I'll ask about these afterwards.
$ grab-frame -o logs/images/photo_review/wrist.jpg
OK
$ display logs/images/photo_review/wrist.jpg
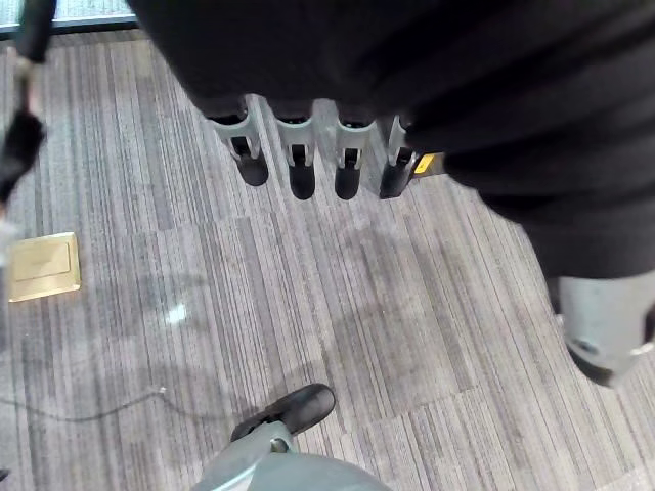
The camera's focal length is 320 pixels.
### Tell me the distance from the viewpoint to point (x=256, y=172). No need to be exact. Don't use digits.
One hundred sixty-one millimetres

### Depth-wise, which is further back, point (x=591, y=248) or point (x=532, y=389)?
Point (x=532, y=389)

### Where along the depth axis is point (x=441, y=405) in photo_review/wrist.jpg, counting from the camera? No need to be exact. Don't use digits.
Five hundred eighty-nine millimetres

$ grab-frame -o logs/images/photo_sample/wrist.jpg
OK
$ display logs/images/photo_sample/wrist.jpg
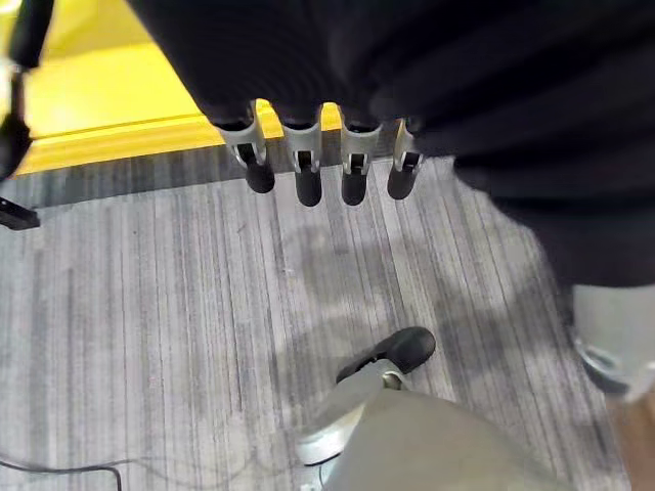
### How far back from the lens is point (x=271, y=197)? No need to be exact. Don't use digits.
Five hundred sixty-seven millimetres

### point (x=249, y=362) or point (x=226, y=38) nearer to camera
Point (x=226, y=38)

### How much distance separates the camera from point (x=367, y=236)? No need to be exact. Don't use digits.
Five hundred forty-eight millimetres

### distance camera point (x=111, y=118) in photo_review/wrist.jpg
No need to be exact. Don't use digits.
Six hundred twenty-one millimetres

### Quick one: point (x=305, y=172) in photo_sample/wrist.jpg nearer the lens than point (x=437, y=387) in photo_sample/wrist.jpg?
Yes

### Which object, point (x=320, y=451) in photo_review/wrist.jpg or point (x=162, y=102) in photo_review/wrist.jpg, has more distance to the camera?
Point (x=162, y=102) in photo_review/wrist.jpg

